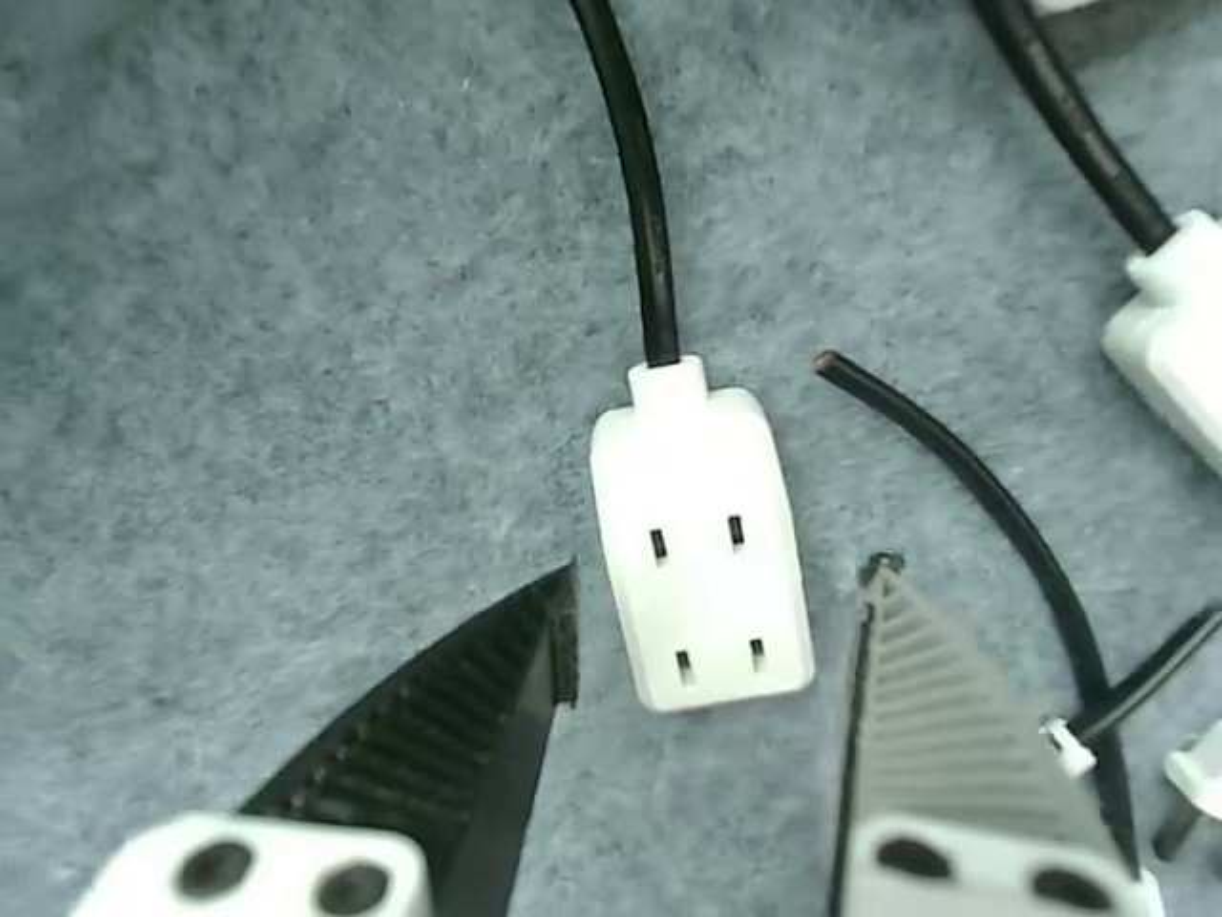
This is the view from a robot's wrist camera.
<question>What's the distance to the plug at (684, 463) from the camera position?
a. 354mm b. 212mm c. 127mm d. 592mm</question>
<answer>c</answer>
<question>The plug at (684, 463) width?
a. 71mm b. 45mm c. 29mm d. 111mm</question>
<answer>c</answer>
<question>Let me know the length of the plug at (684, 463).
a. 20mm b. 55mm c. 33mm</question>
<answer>b</answer>
